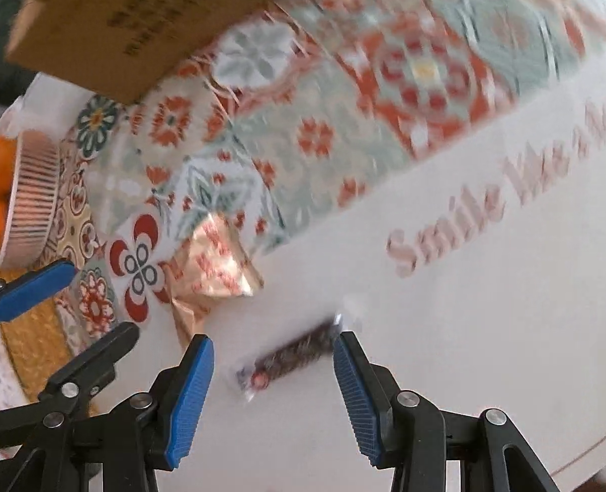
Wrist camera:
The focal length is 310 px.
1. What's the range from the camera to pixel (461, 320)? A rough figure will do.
168 millimeters
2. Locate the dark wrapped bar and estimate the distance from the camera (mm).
(287, 357), 188 millimeters
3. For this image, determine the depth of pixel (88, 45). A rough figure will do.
161 millimeters
